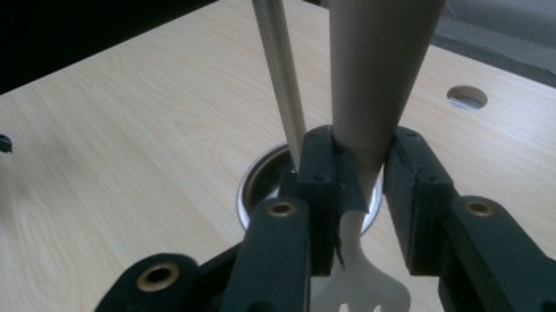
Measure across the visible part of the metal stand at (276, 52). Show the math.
True size ≈ 1.8 cm
Endpoints: (264, 55), (290, 49)
Size in the image = √((290 − 264)² + (55 − 49)²) = 27 px
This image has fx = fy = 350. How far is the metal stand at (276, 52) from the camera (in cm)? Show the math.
Distance from the camera = focal length × true size / size in the image = 350 × 1.8 / 27 = 23.3 cm
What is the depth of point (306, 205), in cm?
7.1
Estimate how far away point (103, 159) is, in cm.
40.9
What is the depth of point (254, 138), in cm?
41.1
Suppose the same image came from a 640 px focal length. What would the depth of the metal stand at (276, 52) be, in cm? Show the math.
Distance from the camera = focal length × true size / size in the image = 640 × 1.8 / 27 = 42.7 cm
